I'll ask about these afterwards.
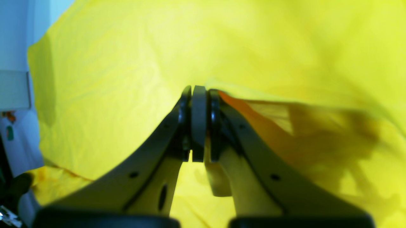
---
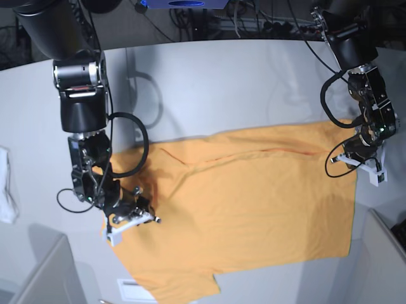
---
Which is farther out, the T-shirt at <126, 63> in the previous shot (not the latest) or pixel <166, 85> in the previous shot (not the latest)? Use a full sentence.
Checking the T-shirt at <126, 63> in the previous shot (not the latest) against pixel <166, 85> in the previous shot (not the latest), the farther from the camera turns out to be the T-shirt at <126, 63> in the previous shot (not the latest).
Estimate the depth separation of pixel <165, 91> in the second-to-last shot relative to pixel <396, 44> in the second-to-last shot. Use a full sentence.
The offset in depth of pixel <165, 91> in the second-to-last shot relative to pixel <396, 44> in the second-to-last shot is 10.5cm.
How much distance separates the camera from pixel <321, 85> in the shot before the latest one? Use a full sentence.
Measured from the camera, pixel <321, 85> in the shot before the latest one is 15.0cm away.
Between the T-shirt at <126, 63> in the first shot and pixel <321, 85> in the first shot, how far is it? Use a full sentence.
The estimated distance from the T-shirt at <126, 63> in the first shot to pixel <321, 85> in the first shot is 25.2cm.
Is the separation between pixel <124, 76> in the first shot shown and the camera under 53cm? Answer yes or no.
Yes
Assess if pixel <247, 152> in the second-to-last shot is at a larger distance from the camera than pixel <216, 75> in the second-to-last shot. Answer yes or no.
No
